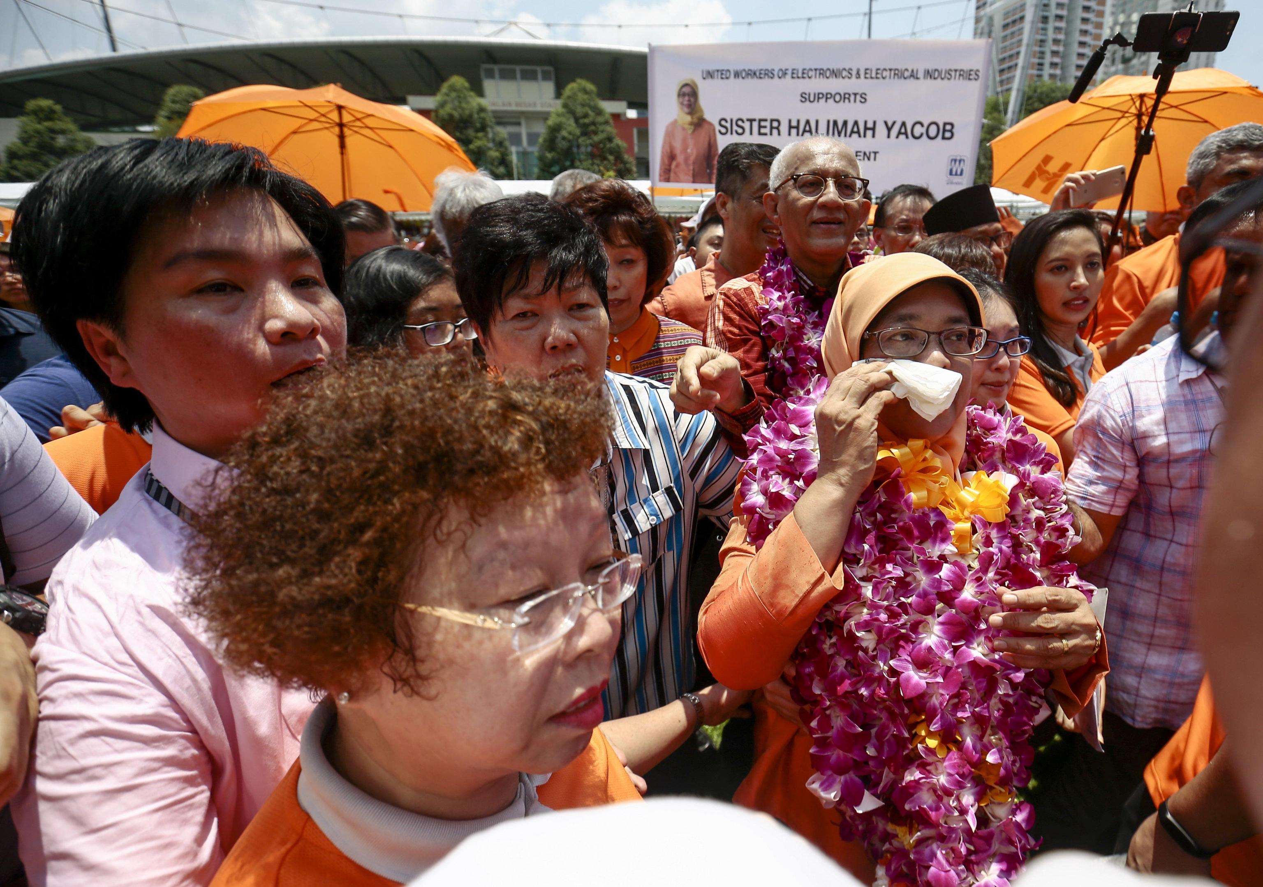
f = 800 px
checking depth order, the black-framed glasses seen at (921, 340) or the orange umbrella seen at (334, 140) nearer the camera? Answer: The black-framed glasses.
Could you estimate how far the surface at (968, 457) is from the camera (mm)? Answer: ~977 mm.
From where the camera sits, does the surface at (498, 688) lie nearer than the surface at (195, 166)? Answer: Yes.
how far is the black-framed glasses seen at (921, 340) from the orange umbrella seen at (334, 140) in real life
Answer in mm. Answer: ~2169 mm.
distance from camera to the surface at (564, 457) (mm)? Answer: ~621 mm.
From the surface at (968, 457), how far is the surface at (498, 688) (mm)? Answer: ~662 mm.
